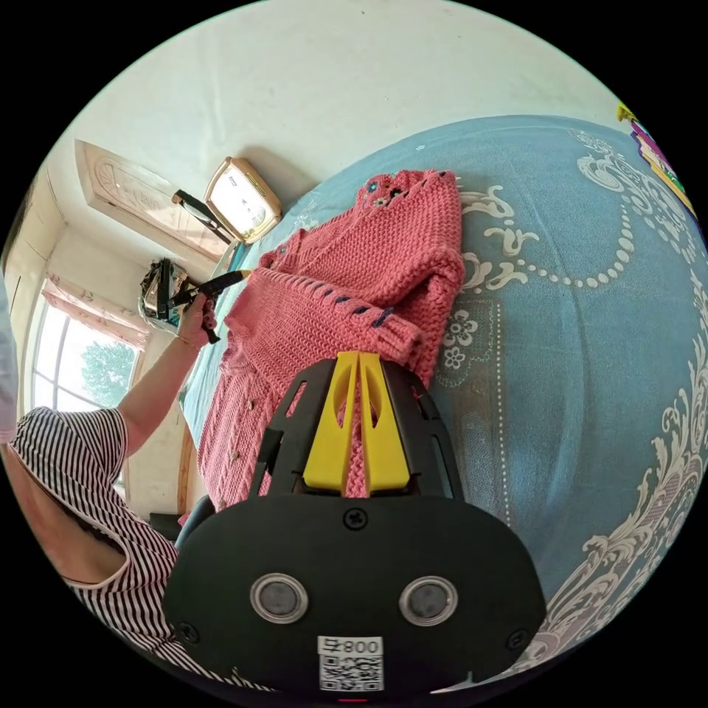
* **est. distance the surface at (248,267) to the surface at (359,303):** 74.6 centimeters.
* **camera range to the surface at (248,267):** 71.1 centimeters.
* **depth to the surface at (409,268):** 15.9 centimeters.
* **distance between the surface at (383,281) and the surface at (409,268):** 3.4 centimeters.
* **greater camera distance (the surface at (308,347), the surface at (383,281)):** The surface at (308,347).
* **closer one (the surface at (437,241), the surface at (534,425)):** The surface at (534,425).
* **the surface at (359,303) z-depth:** 19.1 centimeters.
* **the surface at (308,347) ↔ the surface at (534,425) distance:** 22.2 centimeters.
